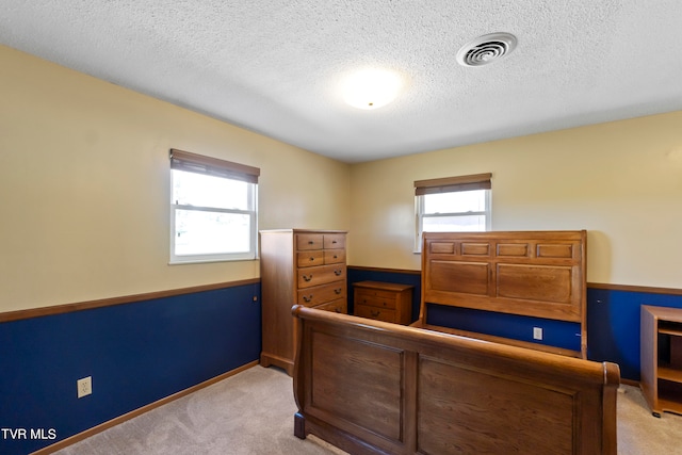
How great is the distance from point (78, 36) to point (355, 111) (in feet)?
6.17

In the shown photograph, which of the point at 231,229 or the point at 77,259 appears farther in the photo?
the point at 231,229

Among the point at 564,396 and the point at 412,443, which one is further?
the point at 412,443

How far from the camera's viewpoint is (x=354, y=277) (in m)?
4.50

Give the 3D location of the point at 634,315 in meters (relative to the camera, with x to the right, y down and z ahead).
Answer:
(2.69, 0.81, 2.72)

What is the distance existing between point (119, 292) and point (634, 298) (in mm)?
4387

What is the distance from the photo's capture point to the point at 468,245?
3.18 m

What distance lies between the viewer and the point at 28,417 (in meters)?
1.81

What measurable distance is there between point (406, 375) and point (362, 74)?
1895 mm

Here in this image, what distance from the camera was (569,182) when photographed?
3035mm

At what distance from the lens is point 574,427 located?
1.22 metres

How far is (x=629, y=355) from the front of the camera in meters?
2.74

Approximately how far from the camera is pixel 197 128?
270 cm

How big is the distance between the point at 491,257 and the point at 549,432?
2001 mm

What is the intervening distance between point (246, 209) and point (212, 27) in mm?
1857

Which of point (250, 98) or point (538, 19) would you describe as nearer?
point (538, 19)

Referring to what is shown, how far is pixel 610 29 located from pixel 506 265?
6.67ft

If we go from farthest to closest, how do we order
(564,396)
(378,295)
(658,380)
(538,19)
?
(378,295) > (658,380) > (538,19) > (564,396)

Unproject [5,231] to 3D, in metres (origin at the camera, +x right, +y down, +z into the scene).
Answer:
(-1.99, 0.03, 1.76)

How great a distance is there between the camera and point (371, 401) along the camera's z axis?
1.73 meters

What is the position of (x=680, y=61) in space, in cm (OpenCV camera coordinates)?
(212, -104, 185)

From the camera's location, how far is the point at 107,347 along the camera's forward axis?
7.00 feet

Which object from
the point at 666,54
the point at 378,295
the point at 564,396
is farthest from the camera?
the point at 378,295
